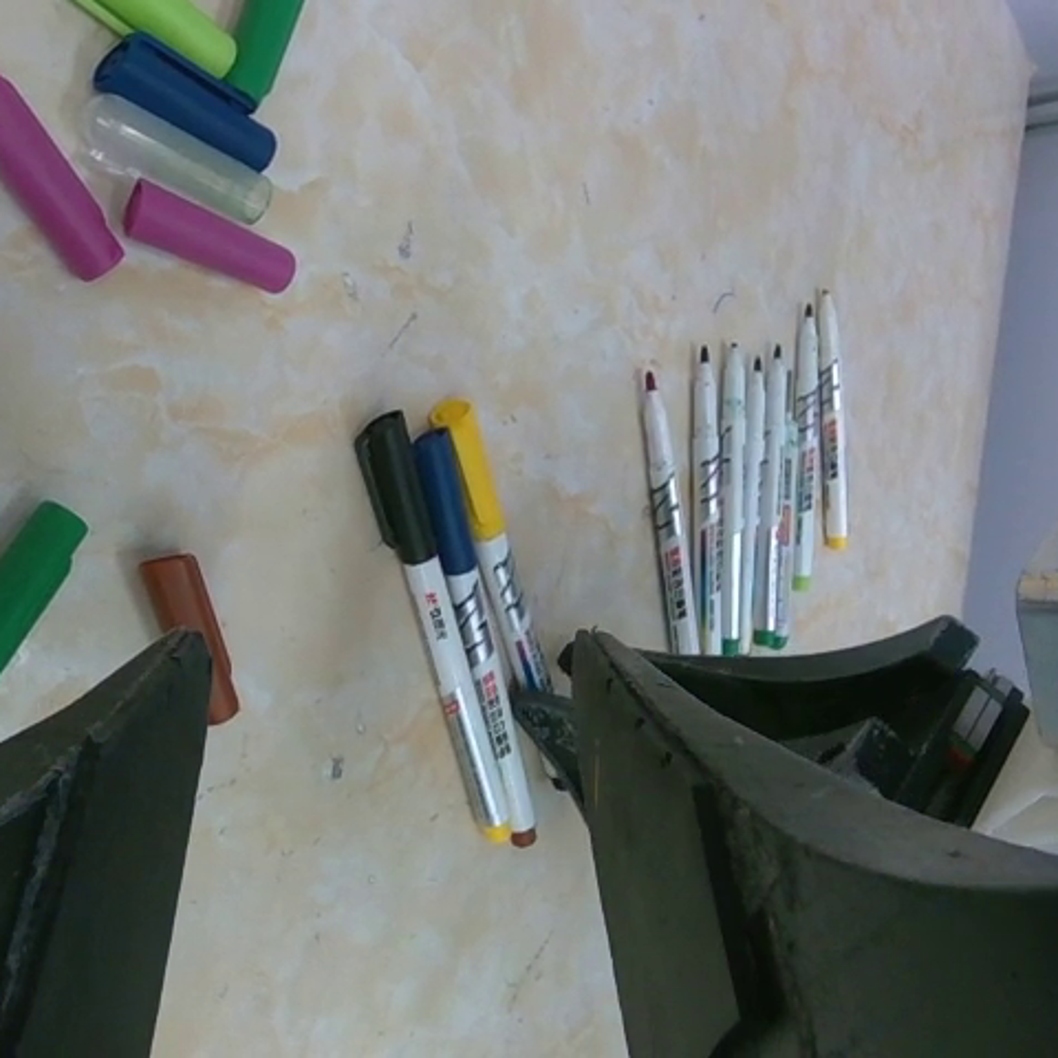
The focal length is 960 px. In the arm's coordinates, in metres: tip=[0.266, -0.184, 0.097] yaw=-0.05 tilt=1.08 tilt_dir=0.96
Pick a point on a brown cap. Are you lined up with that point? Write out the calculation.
Brown cap: at (175, 578)
Spot straight below the gripper: (118, 609)
Error right in the image ≈ 0.008 m
Error up in the image ≈ 0.006 m
Image right, in the arm's axes = (cos(yaw), sin(yaw)) = (cos(-0.05), sin(-0.05)) = (0.999, -0.050)
Image up, in the arm's axes = (-sin(yaw), cos(yaw)) = (0.050, 0.999)
Move = error right · image right + error up · image up = 0.008 · (0.999, -0.050) + 0.006 · (0.050, 0.999) = (0.008, 0.006) m
Target = tip + move = (0.266, -0.184) + (0.008, 0.006) = (0.274, -0.178) m
Distance to move = √(0.008² + 0.006²) = 0.010 m
Lined up (within 0.02 m)? 0.010 < 0.02, so yes
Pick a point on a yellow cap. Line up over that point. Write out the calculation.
Yellow cap: at (452, 417)
Spot straight below the gripper: (118, 609)
Error right in the image ≈ 0.099 m
Error up in the image ≈ 0.047 m
Image right, in the arm's axes = (cos(yaw), sin(yaw)) = (cos(-0.05), sin(-0.05)) = (0.999, -0.050)
Image up, in the arm's axes = (-sin(yaw), cos(yaw)) = (0.050, 0.999)
Move = error right · image right + error up · image up = 0.099 · (0.999, -0.050) + 0.047 · (0.050, 0.999) = (0.101, 0.042) m
Target = tip + move = (0.266, -0.184) + (0.101, 0.042) = (0.367, -0.142) m
Distance to move = √(0.101² + 0.042²) = 0.109 m
Lined up before the move (within 0.02 m)? 0.109 ≥ 0.02, so no
